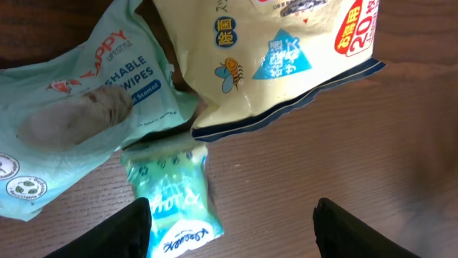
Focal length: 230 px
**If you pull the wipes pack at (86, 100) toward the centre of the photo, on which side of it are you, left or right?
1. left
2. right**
2

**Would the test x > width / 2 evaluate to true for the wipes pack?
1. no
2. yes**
1

